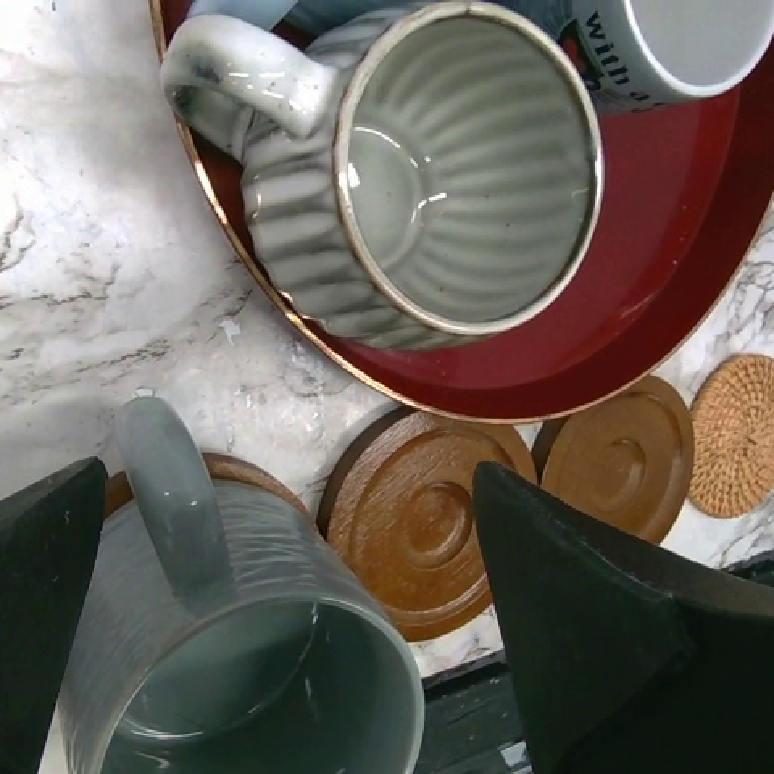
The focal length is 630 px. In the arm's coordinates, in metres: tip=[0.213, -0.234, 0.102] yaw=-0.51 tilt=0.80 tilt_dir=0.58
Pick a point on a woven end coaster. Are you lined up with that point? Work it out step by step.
Woven end coaster: pixel (747, 403)
Spot straight below the gripper: (191, 406)
Offset right in the image ≈ 0.317 m
Offset up in the image ≈ -0.026 m
Image right, in the arm's axes = (cos(yaw), sin(yaw)) = (cos(-0.51), sin(-0.51)) = (0.873, -0.488)
Image up, in the arm's axes = (-sin(yaw), cos(yaw)) = (0.488, 0.873)
Move = offset right · image right + offset up · image up = 0.317 · (0.873, -0.488) + (-0.026) · (0.488, 0.873) = (0.264, -0.177) m
Target = tip + move = (0.213, -0.234) + (0.264, -0.177) = (0.477, -0.411) m
Length of the move = √(0.264² + (-0.177)²) = 0.318 m
Lined up (within 0.02 m)? 0.318 ≥ 0.02, so no
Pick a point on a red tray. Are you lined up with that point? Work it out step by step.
Red tray: pixel (692, 170)
Spot straight below the gripper: (191, 406)
Offset right in the image ≈ 0.250 m
Offset up in the image ≈ 0.098 m
Image right, in the arm's axes = (cos(yaw), sin(yaw)) = (cos(-0.51), sin(-0.51)) = (0.873, -0.488)
Image up, in the arm's axes = (-sin(yaw), cos(yaw)) = (0.488, 0.873)
Move = offset right · image right + offset up · image up = 0.250 · (0.873, -0.488) + 0.098 · (0.488, 0.873) = (0.266, -0.036) m
Target = tip + move = (0.213, -0.234) + (0.266, -0.036) = (0.479, -0.270) m
Length of the move = √(0.266² + (-0.036)²) = 0.268 m
Lined up (within 0.02 m)? 0.268 ≥ 0.02, so no
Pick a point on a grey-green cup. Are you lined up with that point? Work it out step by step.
Grey-green cup: pixel (234, 652)
Spot straight below the gripper: (191, 406)
Offset right in the image ≈ 0.009 m
Offset up in the image ≈ -0.091 m
Image right, in the arm's axes = (cos(yaw), sin(yaw)) = (cos(-0.51), sin(-0.51)) = (0.873, -0.488)
Image up, in the arm's axes = (-sin(yaw), cos(yaw)) = (0.488, 0.873)
Move = offset right · image right + offset up · image up = 0.009 · (0.873, -0.488) + (-0.091) · (0.488, 0.873) = (-0.037, -0.084) m
Target = tip + move = (0.213, -0.234) + (-0.037, -0.084) = (0.176, -0.318) m
Length of the move = √((-0.037)² + (-0.084)²) = 0.092 m
Lined up (within 0.02 m)? 0.092 ≥ 0.02, so no
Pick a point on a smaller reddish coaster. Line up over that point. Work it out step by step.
Smaller reddish coaster: pixel (395, 511)
Spot straight below the gripper: (191, 406)
Offset right in the image ≈ 0.083 m
Offset up in the image ≈ -0.052 m
Image right, in the arm's axes = (cos(yaw), sin(yaw)) = (cos(-0.51), sin(-0.51)) = (0.873, -0.488)
Image up, in the arm's axes = (-sin(yaw), cos(yaw)) = (0.488, 0.873)
Move = offset right · image right + offset up · image up = 0.083 · (0.873, -0.488) + (-0.052) · (0.488, 0.873) = (0.047, -0.086) m
Target = tip + move = (0.213, -0.234) + (0.047, -0.086) = (0.260, -0.320) m
Length of the move = √(0.047² + (-0.086)²) = 0.098 m
Lined up to begin with (within 0.02 m)? 0.098 ≥ 0.02, so no
